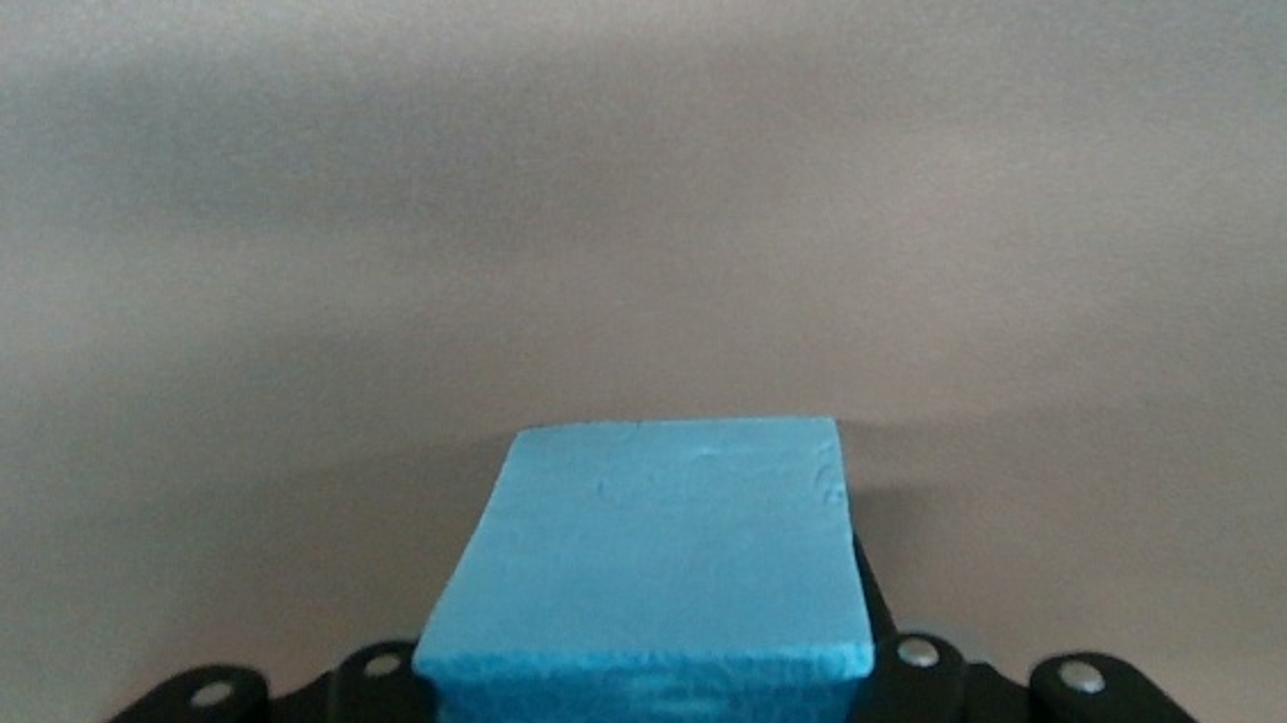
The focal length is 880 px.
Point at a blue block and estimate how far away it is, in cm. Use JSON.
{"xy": [649, 624], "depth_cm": 11.4}
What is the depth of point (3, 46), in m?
0.142
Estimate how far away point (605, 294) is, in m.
0.155
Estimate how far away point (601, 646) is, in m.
0.110
